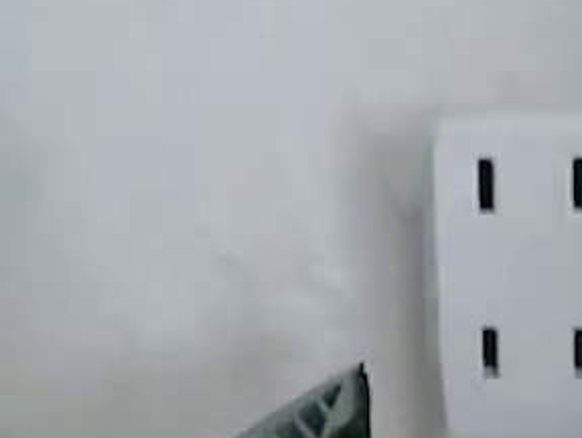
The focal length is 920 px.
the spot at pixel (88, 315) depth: 14.2 centimetres
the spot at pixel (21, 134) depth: 14.0 centimetres
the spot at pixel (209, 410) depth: 14.0 centimetres
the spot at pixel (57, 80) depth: 13.8 centimetres
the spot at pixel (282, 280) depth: 13.5 centimetres
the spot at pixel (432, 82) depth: 12.6 centimetres
